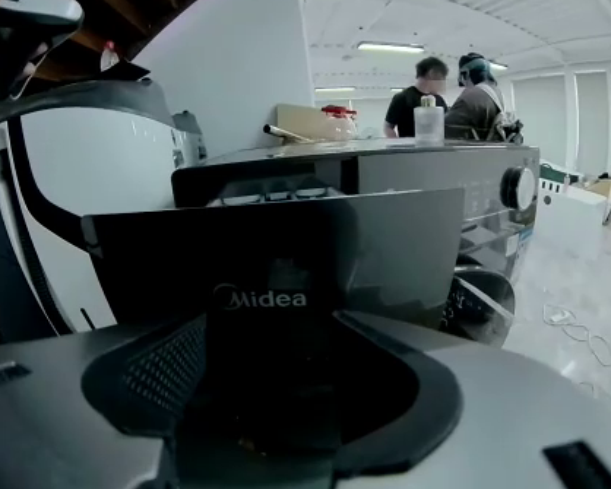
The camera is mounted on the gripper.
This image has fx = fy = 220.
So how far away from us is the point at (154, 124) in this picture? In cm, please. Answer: 36.3
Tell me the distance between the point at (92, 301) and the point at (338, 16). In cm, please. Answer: 391.4
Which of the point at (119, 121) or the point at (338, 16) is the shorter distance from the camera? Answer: point at (119, 121)
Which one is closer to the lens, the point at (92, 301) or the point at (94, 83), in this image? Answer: point at (94, 83)
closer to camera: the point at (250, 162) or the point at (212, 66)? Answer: point at (250, 162)
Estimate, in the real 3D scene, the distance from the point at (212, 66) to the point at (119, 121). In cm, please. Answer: 135.3
